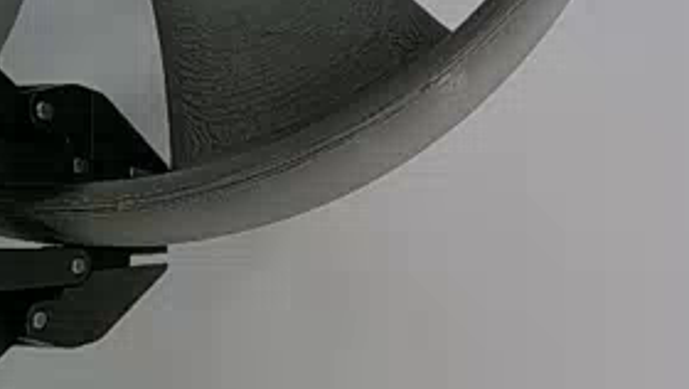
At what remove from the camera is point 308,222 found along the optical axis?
30.4cm

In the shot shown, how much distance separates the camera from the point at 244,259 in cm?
30.3

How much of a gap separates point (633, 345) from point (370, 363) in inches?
5.77

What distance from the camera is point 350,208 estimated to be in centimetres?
30.3

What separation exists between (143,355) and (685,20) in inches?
14.59

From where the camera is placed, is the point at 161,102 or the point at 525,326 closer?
the point at 525,326

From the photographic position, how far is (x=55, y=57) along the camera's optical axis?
33.2 cm

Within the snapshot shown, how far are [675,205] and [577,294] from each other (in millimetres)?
78

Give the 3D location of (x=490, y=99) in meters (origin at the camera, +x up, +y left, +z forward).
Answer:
(0.055, -0.086, 0.308)

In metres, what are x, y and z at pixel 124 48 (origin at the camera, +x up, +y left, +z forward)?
(0.087, 0.130, 0.329)

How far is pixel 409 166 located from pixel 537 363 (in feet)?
0.430

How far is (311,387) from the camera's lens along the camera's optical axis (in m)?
0.289

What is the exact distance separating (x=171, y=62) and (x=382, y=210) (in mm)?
177

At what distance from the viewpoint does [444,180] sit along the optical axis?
0.993 ft

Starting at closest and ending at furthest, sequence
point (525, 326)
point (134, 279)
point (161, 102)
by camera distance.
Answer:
1. point (134, 279)
2. point (525, 326)
3. point (161, 102)

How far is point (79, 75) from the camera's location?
0.329m

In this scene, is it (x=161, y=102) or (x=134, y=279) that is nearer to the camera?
(x=134, y=279)

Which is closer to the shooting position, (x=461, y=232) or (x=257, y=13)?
(x=257, y=13)

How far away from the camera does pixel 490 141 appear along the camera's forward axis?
304 millimetres

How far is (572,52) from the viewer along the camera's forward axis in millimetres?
309

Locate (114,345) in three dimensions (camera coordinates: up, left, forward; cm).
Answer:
(-8.4, 12.7, 30.0)

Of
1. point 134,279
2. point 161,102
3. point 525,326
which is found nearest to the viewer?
point 134,279

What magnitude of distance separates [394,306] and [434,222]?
52mm
